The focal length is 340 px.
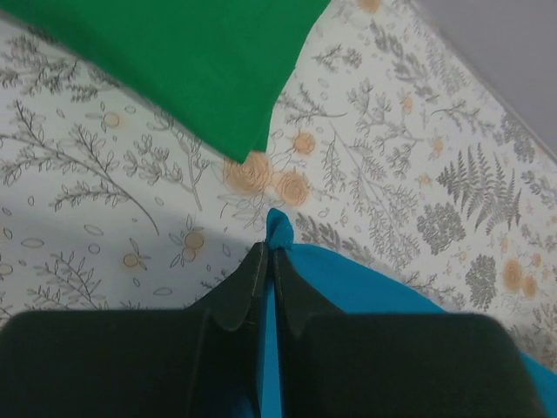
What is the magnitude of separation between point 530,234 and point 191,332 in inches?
20.42

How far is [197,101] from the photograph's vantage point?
0.220 metres

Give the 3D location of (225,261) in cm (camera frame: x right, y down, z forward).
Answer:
(-3.3, 3.5, 24.4)

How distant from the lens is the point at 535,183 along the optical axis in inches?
17.26

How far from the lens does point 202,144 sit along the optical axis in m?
0.240

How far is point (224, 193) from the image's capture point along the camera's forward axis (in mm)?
246

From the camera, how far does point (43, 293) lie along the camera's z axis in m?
0.194

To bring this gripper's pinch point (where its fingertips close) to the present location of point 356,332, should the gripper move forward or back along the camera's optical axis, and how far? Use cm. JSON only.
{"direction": "back", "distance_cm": 11.8}

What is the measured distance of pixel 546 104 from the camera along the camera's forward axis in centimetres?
42.3

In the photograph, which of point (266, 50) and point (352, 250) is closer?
point (266, 50)

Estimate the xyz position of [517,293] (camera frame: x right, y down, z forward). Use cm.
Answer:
(29.7, 9.9, 40.8)

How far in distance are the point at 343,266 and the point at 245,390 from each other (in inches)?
8.25

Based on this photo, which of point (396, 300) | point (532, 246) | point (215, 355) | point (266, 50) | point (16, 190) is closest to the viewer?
point (215, 355)

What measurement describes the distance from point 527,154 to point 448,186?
0.167m

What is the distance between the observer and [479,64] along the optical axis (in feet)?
1.313

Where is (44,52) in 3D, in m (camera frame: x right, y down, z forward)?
(-0.134, -0.094, 0.200)

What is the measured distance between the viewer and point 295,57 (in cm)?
26.0

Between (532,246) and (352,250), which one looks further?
(532,246)

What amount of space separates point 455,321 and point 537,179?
0.528 metres

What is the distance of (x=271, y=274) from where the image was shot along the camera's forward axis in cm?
11.5

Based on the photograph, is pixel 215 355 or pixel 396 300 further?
pixel 396 300

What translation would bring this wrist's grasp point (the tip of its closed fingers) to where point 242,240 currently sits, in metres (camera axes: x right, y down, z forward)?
(-0.020, 0.003, 0.101)

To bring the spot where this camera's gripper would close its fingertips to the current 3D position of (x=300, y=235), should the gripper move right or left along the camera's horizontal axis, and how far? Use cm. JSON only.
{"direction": "right", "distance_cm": 2.4}

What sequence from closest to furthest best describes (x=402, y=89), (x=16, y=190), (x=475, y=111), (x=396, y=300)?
1. (x=16, y=190)
2. (x=396, y=300)
3. (x=402, y=89)
4. (x=475, y=111)

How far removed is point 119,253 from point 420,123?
0.302 m

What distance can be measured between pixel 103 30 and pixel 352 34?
0.215 m

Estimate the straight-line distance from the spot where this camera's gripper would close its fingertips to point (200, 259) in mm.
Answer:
100
